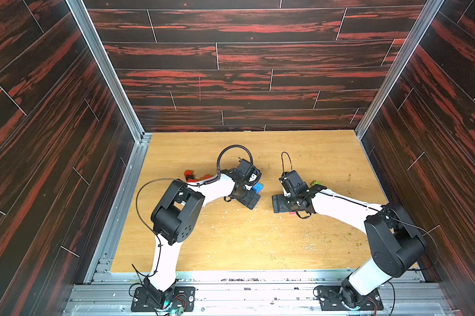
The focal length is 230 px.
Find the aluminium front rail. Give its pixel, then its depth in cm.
(222, 297), 76.4 cm
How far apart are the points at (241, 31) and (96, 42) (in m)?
0.539
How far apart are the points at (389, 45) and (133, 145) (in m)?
1.260
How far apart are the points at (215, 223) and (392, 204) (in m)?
0.625
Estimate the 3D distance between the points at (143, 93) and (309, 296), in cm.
105.5
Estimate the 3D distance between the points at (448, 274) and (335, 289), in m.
0.359
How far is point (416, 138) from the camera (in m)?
0.856
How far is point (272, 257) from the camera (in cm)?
84.1
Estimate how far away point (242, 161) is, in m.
0.817
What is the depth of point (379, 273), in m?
0.534
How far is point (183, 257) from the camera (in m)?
0.845
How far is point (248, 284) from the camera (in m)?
0.807
